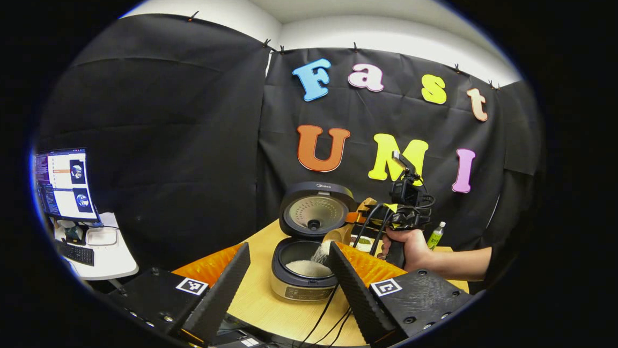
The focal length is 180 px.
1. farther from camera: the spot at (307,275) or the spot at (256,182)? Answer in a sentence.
Between the spot at (307,275) and the spot at (256,182), the more distant from the lens is the spot at (256,182).
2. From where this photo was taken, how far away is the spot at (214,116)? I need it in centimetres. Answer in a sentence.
Measured from the camera, the spot at (214,116) is 76.2 centimetres away.
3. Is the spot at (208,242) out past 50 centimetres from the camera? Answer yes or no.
yes
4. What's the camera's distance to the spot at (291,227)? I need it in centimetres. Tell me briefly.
The depth of the spot at (291,227) is 50.1 centimetres.
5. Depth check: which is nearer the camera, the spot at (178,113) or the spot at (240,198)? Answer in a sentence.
In the comparison between the spot at (178,113) and the spot at (240,198), the closer to the camera is the spot at (178,113).
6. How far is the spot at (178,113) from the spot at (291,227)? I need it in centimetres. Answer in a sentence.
distance from the spot at (178,113) to the spot at (291,227) is roughly 77.6 centimetres
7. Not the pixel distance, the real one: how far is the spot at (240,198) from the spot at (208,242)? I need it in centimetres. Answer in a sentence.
Taking depth into account, the spot at (240,198) and the spot at (208,242) are 38.8 centimetres apart.
